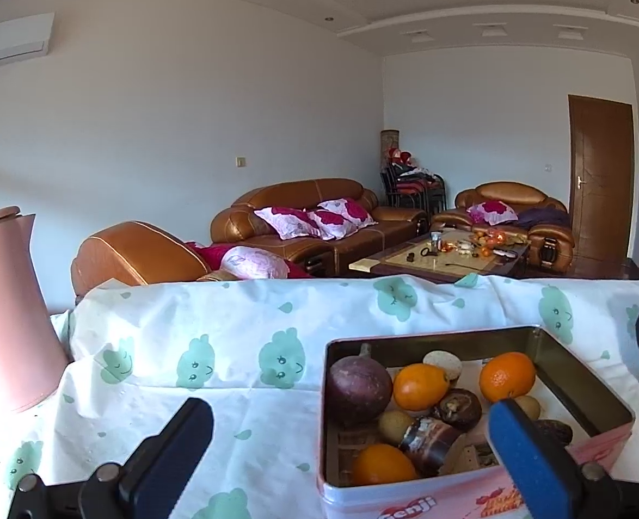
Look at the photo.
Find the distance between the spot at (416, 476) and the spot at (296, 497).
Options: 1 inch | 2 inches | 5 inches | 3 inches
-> 3 inches
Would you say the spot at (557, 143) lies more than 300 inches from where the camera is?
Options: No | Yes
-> No
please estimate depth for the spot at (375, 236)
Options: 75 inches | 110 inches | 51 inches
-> 110 inches
